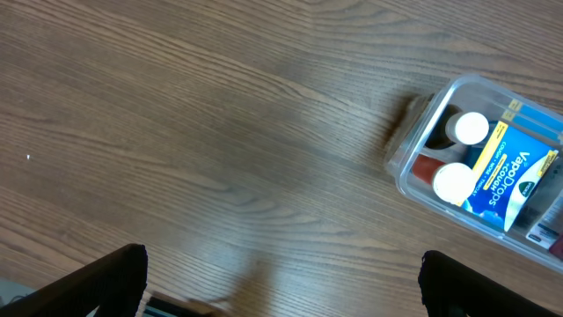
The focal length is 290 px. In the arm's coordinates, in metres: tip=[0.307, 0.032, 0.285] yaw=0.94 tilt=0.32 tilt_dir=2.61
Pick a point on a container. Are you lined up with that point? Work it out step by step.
Container: pixel (471, 92)
Where the gripper would land: (289, 155)
Offset right in the picture ≈ 0.184 m
Offset up in the picture ≈ 0.076 m
Picture right, in the arm's axes = (cos(yaw), sin(yaw)) = (cos(0.94), sin(0.94)) = (0.590, 0.808)
Picture up, in the arm's axes = (-sin(yaw), cos(yaw)) = (-0.808, 0.590)
Move = offset right * picture right + offset up * picture up = 0.184 * (0.590, 0.808) + 0.076 * (-0.808, 0.590) = (0.047, 0.194) m
Target = tip + move = (0.307, 0.032) + (0.047, 0.194) = (0.354, 0.226) m
Length of the move = sqrt(0.047^2 + 0.194^2) = 0.200 m
Lined up (within 0.02 m)? 0.200 >= 0.02, so no
